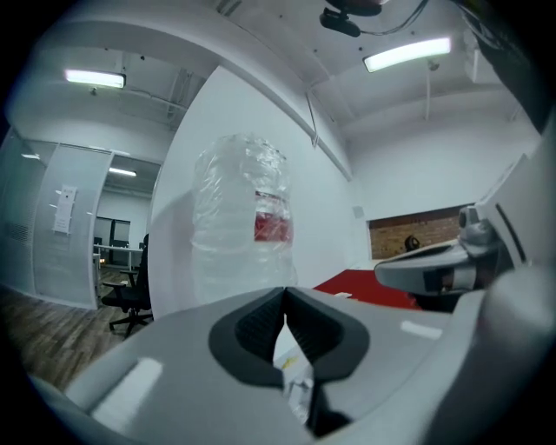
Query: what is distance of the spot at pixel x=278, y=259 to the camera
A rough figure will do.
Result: about 26 centimetres
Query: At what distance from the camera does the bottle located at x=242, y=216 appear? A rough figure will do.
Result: about 24 centimetres
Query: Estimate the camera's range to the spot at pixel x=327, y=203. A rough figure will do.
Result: about 119 centimetres
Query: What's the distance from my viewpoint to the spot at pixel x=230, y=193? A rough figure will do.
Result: about 24 centimetres
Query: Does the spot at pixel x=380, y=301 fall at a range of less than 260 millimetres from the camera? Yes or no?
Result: no
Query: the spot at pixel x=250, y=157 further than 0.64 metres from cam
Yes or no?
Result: no
